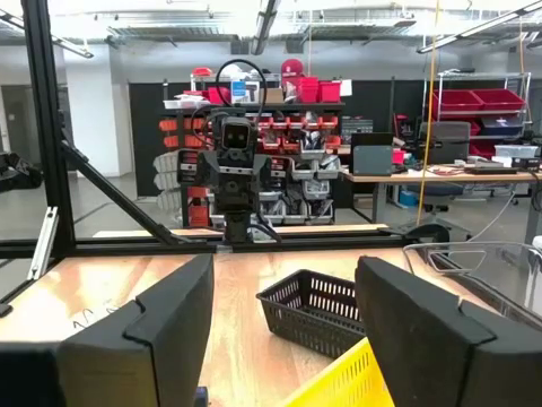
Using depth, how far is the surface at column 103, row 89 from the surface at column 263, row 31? about 227.1 cm
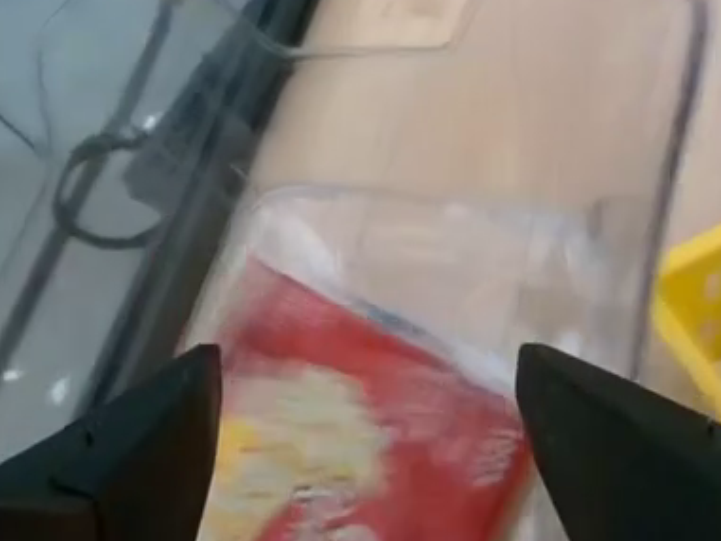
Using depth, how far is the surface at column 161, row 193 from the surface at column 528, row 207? about 13.6 cm
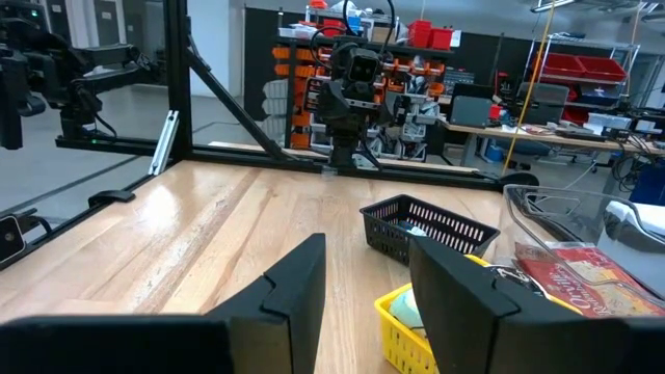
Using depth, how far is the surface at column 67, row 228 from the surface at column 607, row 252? about 73.6 cm
